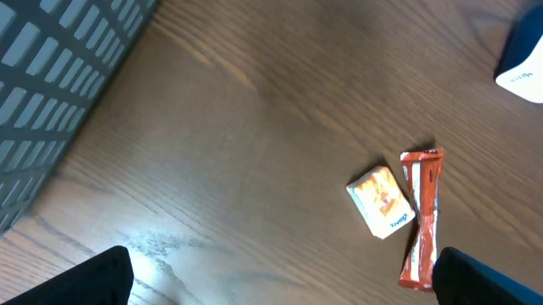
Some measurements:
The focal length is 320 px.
Input: From this vantage point, how far off is point (14, 131)?
Output: Maybe 22.5 centimetres.
Input: From this vantage point, how far off is point (70, 260)?
Output: Maybe 35.0 centimetres.
Input: From this vantage point, how far off is point (139, 287)?
Output: Maybe 36.0 centimetres.
Input: From this vantage point, how far off is point (486, 26)?
Output: Maybe 43.7 centimetres.
Input: From this vantage point, how far off is point (114, 132)?
Output: Maybe 36.1 centimetres.
Input: From this vantage point, how far off is point (293, 53)?
Output: Maybe 39.4 centimetres.
